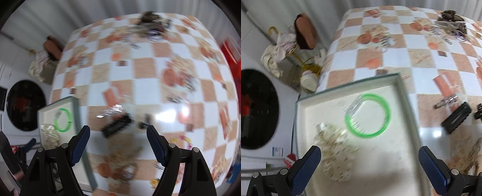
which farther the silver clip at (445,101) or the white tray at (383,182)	silver clip
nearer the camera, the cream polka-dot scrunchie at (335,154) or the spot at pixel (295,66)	cream polka-dot scrunchie at (335,154)
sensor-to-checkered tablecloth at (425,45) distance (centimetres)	25.6
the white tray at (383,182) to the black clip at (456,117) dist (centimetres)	18.1
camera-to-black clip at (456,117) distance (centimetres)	16.7
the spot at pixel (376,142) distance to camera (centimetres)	18.2
